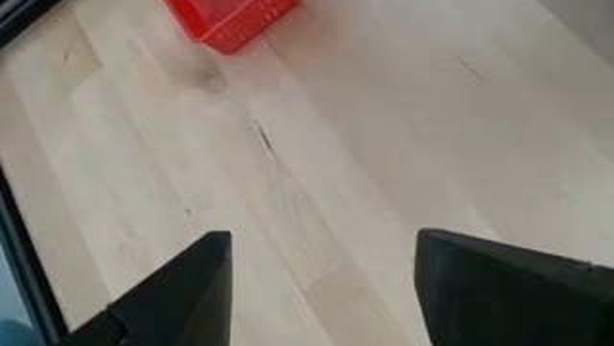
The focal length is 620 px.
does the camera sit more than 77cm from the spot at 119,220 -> no
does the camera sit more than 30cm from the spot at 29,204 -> yes
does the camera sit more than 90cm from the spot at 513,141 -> no
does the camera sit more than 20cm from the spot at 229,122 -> yes
